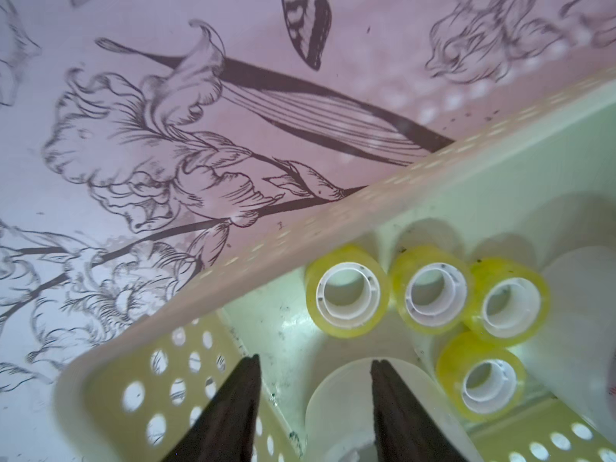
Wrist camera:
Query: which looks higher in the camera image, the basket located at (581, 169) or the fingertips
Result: The basket located at (581, 169).
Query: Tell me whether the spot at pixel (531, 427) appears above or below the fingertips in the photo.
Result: Below.
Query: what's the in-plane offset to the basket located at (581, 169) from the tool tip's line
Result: 15.9 cm right, then 4.7 cm up.
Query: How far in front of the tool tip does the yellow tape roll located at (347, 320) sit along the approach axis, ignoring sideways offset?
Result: 4.7 cm.
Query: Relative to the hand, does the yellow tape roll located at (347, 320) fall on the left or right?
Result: Right.
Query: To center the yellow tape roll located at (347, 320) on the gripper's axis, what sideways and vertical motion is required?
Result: 1.8 cm right, then 2.4 cm down.
